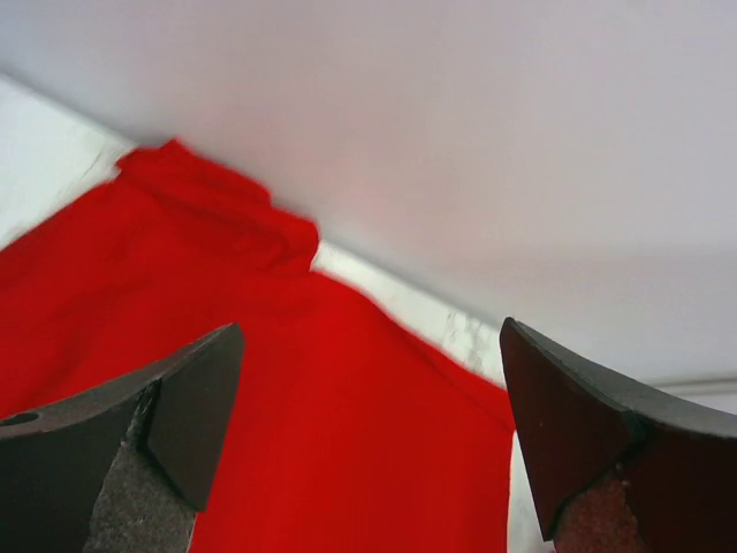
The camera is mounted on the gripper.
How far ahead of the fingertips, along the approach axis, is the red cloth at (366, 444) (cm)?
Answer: About 8.4 cm along the axis.
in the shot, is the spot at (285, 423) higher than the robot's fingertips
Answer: No.
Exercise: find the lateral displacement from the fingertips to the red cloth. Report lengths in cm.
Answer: Approximately 0.7 cm to the left.
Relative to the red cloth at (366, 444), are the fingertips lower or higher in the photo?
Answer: In the photo, the fingertips appear higher than the red cloth at (366, 444).
